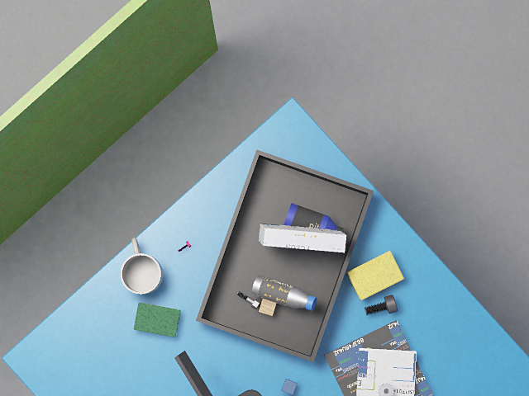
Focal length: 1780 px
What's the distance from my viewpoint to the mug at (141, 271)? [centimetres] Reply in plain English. 378 cm, roughly.
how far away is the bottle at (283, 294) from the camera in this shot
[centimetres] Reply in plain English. Approximately 371 cm.
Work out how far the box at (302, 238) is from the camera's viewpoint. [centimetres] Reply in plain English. Its depth is about 363 cm.
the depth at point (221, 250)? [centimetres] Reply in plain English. Approximately 371 cm.
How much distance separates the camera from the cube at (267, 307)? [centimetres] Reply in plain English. Looks like 375 cm.
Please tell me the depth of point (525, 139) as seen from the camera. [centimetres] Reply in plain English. Its depth is about 461 cm.
